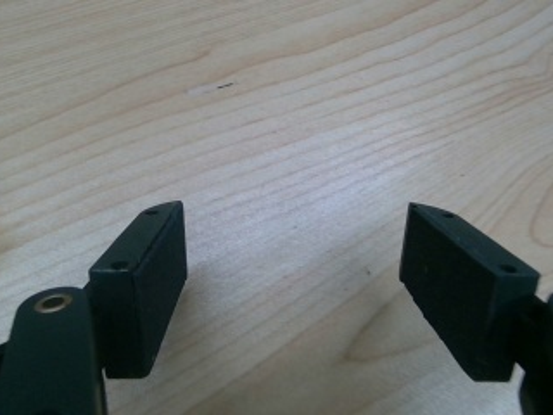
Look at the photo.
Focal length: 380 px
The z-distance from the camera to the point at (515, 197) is 13.5 centimetres.
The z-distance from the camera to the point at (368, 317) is 11.0 centimetres.
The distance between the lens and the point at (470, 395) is 10.3 centimetres.
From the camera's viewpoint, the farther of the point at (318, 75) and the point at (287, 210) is the point at (318, 75).
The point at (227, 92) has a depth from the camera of 14.8 centimetres.
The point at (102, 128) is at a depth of 13.4 centimetres.
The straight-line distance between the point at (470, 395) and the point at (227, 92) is 12.8 centimetres.
